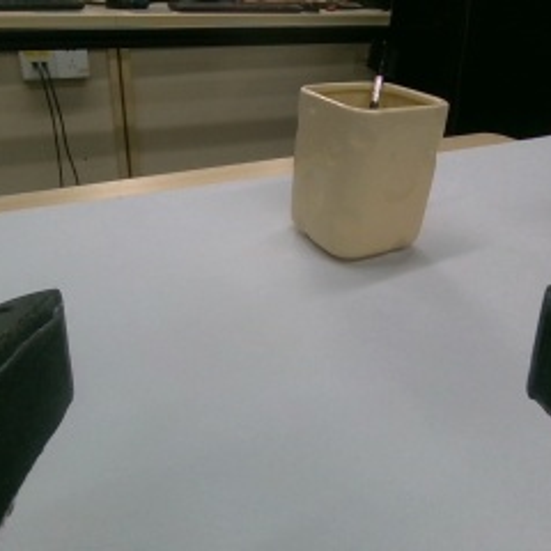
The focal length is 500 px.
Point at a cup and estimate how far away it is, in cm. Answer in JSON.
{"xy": [366, 148], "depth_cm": 31.0}
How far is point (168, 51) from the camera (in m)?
1.468
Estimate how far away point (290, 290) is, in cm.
32.6
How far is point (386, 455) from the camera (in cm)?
21.6
